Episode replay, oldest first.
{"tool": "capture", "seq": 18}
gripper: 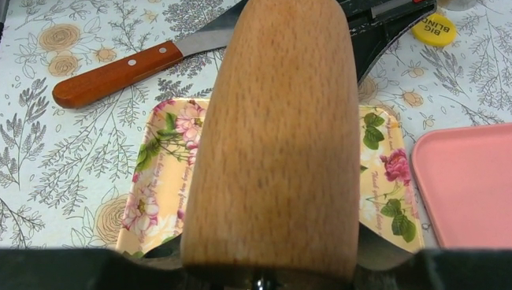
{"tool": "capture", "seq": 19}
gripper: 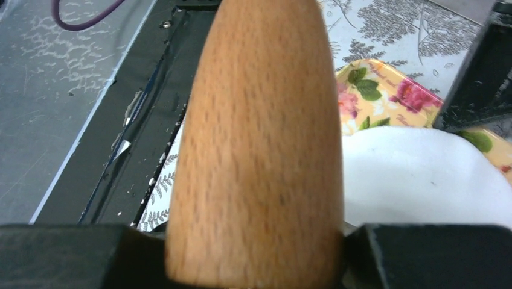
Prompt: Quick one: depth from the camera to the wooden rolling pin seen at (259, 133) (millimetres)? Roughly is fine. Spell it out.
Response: Forty-eight millimetres.

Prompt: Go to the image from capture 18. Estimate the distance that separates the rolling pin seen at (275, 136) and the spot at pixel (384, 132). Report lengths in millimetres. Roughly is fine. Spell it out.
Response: Two hundred sixty millimetres.

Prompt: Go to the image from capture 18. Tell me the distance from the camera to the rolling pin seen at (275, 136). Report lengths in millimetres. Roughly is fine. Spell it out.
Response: Sixty-five millimetres.

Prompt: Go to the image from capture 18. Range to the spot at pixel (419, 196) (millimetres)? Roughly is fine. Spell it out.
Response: Two hundred seventy-one millimetres.

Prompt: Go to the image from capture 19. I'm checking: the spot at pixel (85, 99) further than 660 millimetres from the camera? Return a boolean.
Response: False

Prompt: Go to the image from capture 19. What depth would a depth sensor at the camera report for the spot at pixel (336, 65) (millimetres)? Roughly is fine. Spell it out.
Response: Two hundred forty-five millimetres.

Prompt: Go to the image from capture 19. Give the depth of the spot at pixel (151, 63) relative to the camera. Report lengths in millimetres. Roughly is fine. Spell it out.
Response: Three hundred fifteen millimetres.

